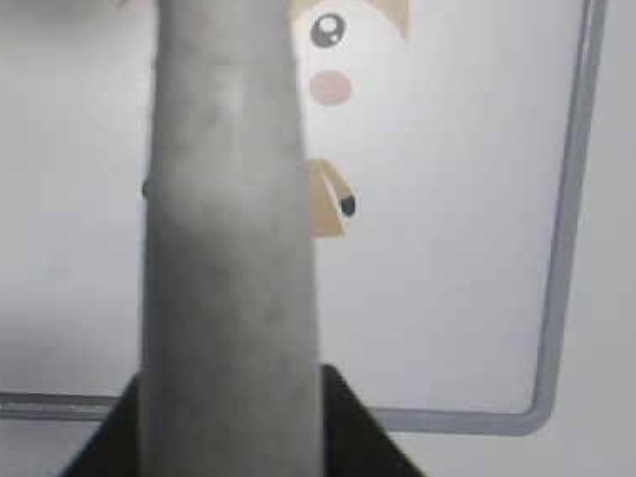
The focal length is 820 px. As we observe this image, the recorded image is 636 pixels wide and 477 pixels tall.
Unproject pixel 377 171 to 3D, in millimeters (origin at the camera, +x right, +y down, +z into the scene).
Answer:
(18, -21, 262)

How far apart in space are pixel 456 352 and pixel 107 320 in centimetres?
11.3

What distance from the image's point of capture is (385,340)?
0.267 meters

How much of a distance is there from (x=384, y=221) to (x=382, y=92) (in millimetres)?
40

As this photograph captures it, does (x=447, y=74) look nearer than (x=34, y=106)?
No

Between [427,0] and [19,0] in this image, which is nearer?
[19,0]

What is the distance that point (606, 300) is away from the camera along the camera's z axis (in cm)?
28.4

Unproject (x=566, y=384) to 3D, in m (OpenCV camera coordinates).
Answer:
(0.083, 0.049, 0.284)

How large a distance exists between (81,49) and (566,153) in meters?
0.156

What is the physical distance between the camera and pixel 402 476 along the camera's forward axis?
88 millimetres

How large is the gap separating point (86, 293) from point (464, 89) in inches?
5.27

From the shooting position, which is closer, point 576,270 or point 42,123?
point 42,123

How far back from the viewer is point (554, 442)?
28.6 centimetres

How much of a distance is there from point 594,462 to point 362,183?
126 mm

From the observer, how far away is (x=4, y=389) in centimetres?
24.4

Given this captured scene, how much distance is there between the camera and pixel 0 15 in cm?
23.6

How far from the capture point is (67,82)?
241 mm

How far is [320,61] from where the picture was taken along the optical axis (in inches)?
10.03

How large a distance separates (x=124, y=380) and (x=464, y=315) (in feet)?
0.365

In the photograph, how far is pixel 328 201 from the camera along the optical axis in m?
0.259

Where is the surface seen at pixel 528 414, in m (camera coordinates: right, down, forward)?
(0.069, 0.059, 0.280)
